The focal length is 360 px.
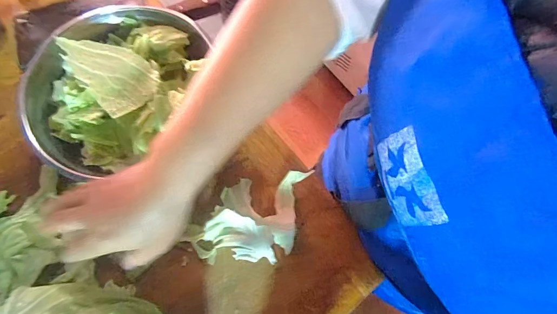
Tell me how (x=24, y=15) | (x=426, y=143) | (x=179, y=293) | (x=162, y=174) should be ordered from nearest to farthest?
(x=426, y=143) → (x=162, y=174) → (x=179, y=293) → (x=24, y=15)

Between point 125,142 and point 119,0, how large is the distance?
24.4cm

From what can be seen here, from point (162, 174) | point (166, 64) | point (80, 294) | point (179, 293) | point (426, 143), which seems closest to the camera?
point (426, 143)

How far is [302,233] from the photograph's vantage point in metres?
0.436

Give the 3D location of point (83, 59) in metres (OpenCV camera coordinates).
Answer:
(-0.241, -0.120, 0.437)

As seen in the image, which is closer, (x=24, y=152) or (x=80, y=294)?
(x=80, y=294)

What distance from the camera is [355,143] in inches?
16.10

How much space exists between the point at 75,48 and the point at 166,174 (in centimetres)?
25.9

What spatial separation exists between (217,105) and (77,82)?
9.53 inches

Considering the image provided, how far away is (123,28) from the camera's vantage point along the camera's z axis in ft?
1.570

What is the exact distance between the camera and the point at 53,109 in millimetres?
456

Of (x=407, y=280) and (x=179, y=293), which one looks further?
(x=179, y=293)

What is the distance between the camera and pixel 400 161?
0.736 ft

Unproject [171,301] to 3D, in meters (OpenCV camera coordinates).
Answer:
(-0.123, 0.167, 0.410)

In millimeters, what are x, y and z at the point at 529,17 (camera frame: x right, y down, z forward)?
(107, -60, 152)

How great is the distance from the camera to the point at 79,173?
0.399 meters

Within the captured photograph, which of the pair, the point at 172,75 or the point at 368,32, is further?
the point at 172,75

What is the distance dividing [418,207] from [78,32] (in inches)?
18.13

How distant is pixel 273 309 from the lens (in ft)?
1.346

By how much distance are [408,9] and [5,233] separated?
0.469m

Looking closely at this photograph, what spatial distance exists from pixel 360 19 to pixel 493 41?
140 mm

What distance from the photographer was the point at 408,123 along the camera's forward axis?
0.702ft

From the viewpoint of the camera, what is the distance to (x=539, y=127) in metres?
0.150
